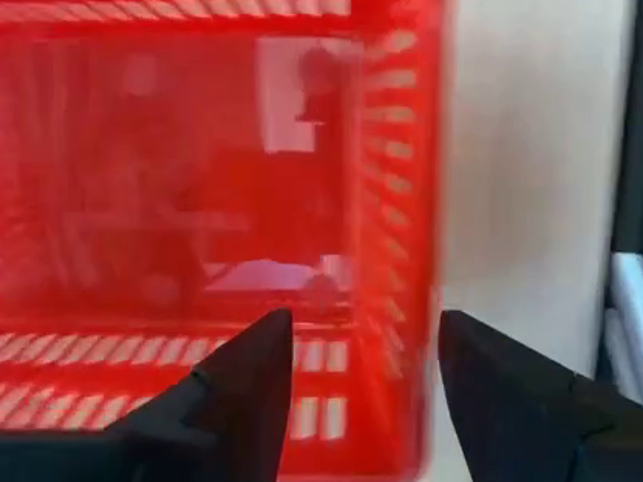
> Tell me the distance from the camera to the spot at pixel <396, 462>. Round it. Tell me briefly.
It's roughly 12 centimeters from the lens.
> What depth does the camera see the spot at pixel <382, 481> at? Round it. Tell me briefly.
It's about 11 centimeters away.
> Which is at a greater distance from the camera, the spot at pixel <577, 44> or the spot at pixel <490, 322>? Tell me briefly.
That would be the spot at pixel <490, 322>.
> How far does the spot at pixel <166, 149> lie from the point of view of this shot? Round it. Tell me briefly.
Roughly 15 centimeters from the viewpoint.
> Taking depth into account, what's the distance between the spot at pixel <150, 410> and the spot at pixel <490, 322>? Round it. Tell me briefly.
Roughly 12 centimeters.
